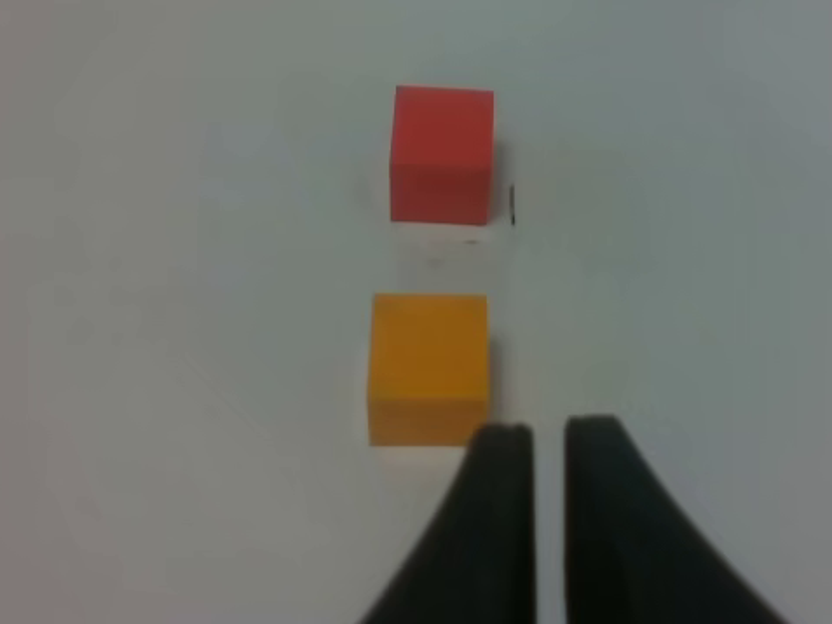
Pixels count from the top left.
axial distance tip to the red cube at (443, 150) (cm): 28.9
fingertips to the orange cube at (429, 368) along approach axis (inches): 8.2
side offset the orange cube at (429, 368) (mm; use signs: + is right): -21
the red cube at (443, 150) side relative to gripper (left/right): left
